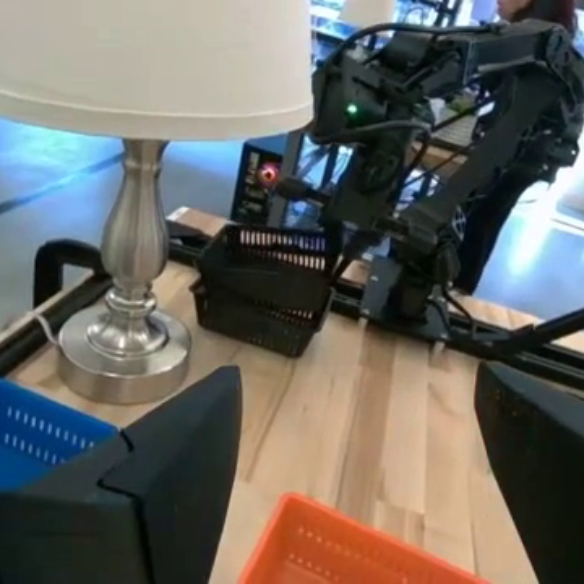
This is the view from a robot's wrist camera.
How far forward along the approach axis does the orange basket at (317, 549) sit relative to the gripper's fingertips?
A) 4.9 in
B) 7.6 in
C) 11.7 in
B
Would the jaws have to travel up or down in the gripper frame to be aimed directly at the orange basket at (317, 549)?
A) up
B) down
B
